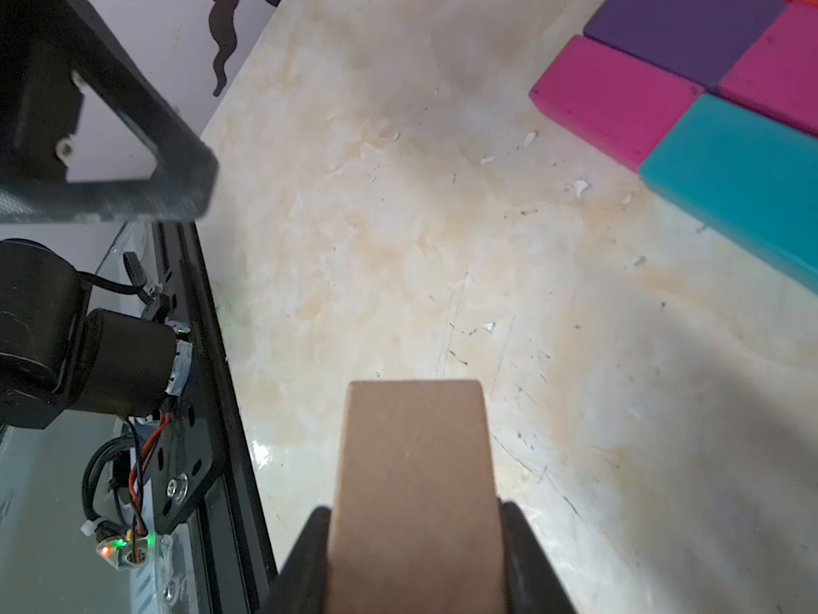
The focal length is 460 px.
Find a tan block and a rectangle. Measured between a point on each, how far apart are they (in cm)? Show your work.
Tan block: at (417, 590), depth: about 7.2 cm
Rectangle: at (600, 92), depth: about 16.9 cm
Difference across the image: about 12.7 cm
Depth difference = 16.9 - 7.2 = 9.7 cm
Straight-line distance = sqrt(difference across the image^2 + depth difference^2) = sqrt(12.7^2 + 9.7^2) = 16.0 cm
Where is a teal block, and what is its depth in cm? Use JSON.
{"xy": [816, 210], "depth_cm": 11.7}
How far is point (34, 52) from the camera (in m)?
0.123
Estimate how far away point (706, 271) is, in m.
0.143
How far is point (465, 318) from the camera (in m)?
0.197
